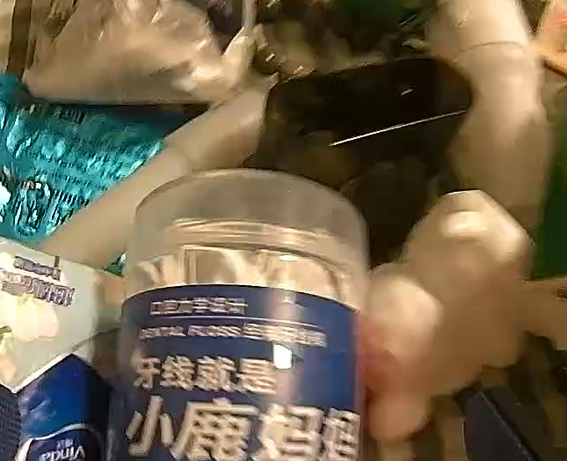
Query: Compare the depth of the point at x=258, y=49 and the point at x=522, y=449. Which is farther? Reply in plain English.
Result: The point at x=258, y=49 is the farther one.
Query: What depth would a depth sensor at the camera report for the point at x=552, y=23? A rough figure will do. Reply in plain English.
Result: I'd estimate 20 cm.
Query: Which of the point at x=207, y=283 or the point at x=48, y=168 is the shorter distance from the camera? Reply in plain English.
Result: I'd say the point at x=207, y=283.
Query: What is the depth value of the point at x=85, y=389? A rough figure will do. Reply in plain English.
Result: Around 11 cm.
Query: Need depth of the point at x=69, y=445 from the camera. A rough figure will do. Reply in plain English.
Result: 11 cm, roughly.
